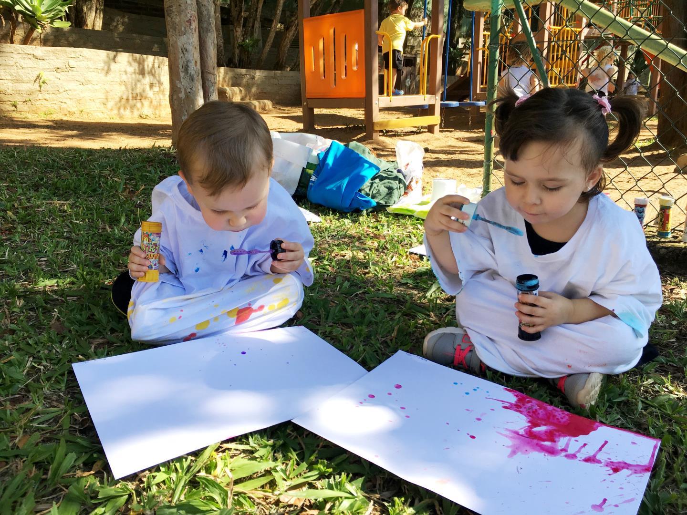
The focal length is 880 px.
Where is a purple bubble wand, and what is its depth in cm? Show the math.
Position in the image: (254, 251)
Endpoints: (229, 252), (282, 249)
Apparent span = sqrt((282 - 229)^2 + (252 - 249)^2) = 53 px
Real span: about 9.8 cm
Depth = focal length * real span / apparent span = 880 * 9.8 / 53 = 162.7 cm
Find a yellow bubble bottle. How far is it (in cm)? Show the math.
Position in the image: (151, 249)
Endpoints: (151, 221), (151, 282)
Apparent span = 282 - 221 = 61 px
Real span: about 10.4 cm
Depth = focal length * real span / apparent span = 880 * 10.4 / 61 = 150.0 cm
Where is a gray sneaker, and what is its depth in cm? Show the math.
Position in the image: (452, 349)
Endpoints: (424, 337), (484, 365)
Apparent span = sqrt((484 - 424)^2 + (365 - 337)^2) = 66 px
Real span: about 11.2 cm
Depth = focal length * real span / apparent span = 880 * 11.2 / 66 = 149.3 cm
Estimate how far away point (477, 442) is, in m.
1.29
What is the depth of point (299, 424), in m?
1.32
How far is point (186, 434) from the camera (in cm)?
128.9
